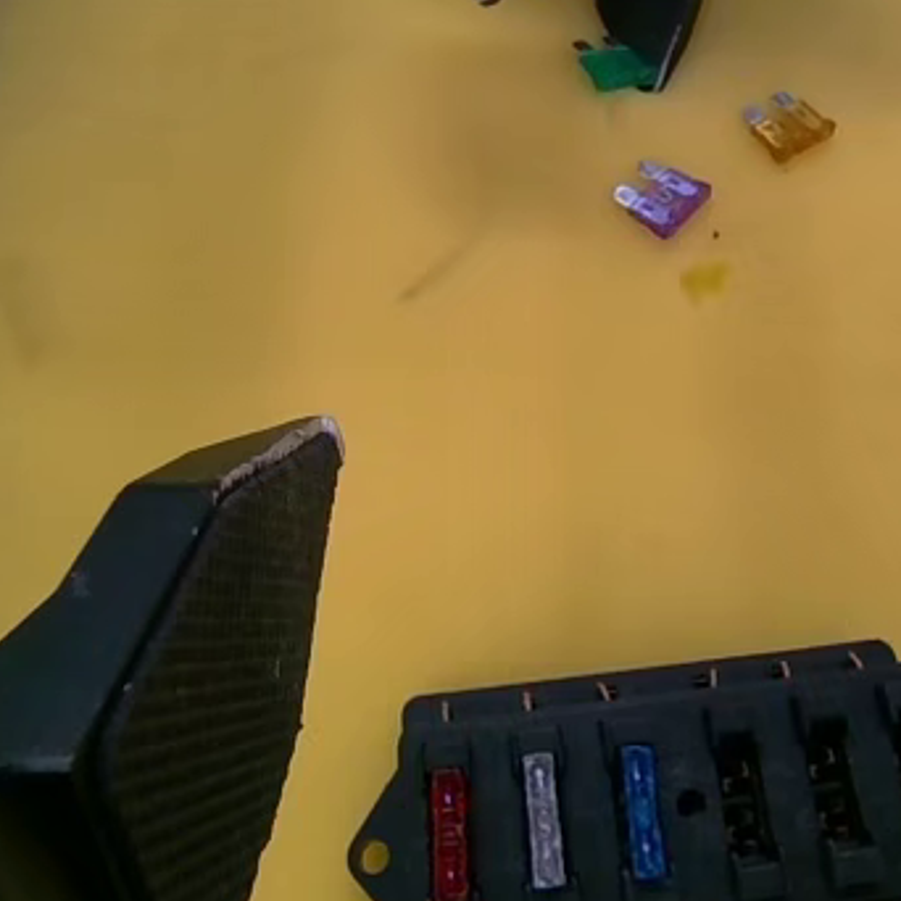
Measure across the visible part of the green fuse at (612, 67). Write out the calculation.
Real size ~ 1.8 cm
Edges: (583, 67), (652, 67)
Size in the image = 652 - 583 = 69 px
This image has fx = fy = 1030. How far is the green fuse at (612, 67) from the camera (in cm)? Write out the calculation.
Distance from the camera = focal length * real size / size in the image = 1030 * 1.8 / 69 = 26.9 cm
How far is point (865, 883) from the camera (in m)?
0.16
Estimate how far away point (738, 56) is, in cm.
27.2
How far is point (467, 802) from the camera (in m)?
0.16
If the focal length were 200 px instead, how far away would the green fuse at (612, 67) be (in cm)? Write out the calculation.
Distance from the camera = focal length * real size / size in the image = 200 * 1.8 / 69 = 5.2 cm
